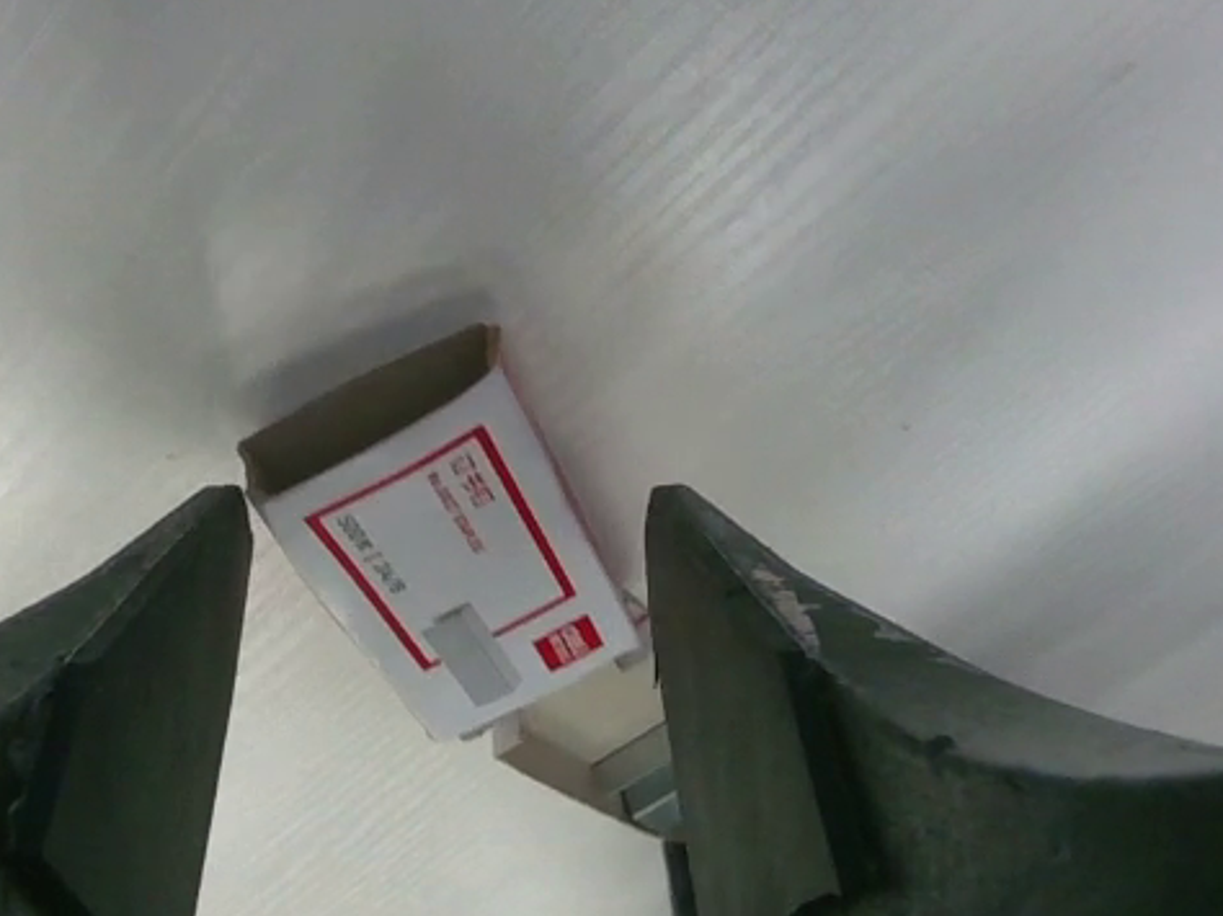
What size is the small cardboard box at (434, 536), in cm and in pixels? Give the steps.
Actual size ~ 5.4 cm
Edge pixels: (356, 379), (520, 707)
Size in the image = sqrt((520 - 356)**2 + (707 - 379)**2) = 367 px
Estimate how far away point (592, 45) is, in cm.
12.9
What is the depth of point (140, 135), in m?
0.125
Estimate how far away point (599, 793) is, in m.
0.228
